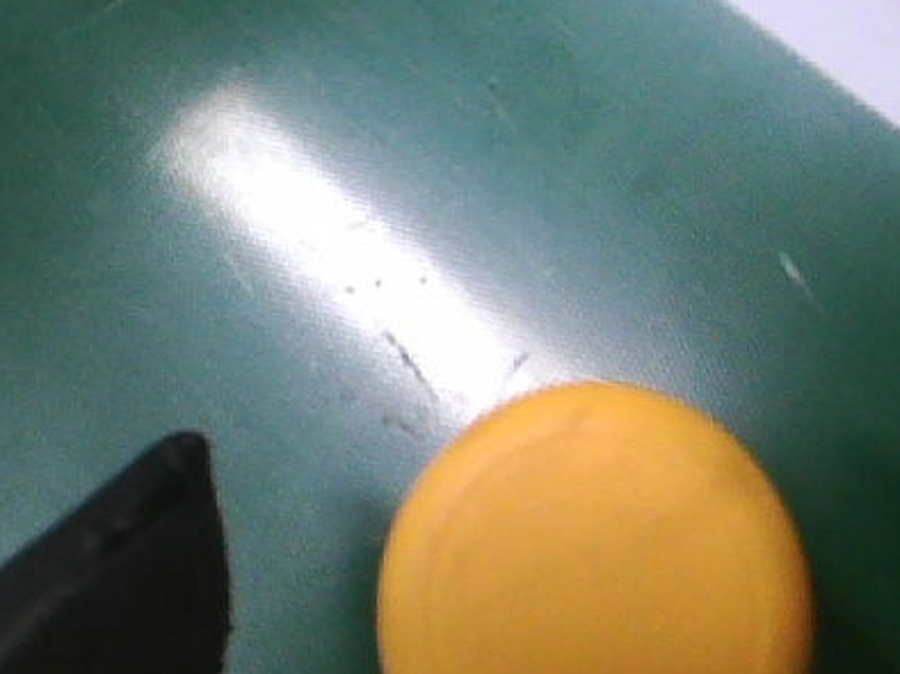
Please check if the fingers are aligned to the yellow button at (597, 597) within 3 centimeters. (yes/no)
Yes.
